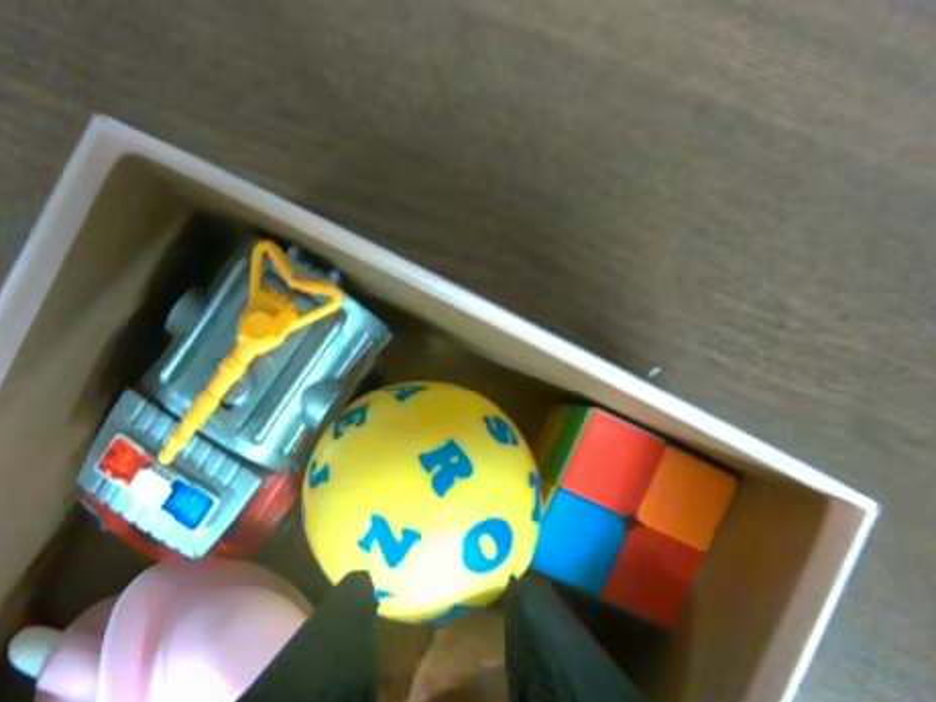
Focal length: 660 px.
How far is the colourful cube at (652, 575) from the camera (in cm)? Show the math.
Actual size ≈ 2.4 cm
Endpoints: (636, 613), (669, 538)
Size in pixels = √((669 - 636)² + (613 - 538)²) = 82 px
Distance = focal length × actual size / size in pixels = 660 × 2.4 / 82 = 19.3 cm
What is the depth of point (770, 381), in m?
0.251
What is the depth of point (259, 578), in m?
0.179
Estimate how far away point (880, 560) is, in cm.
25.2
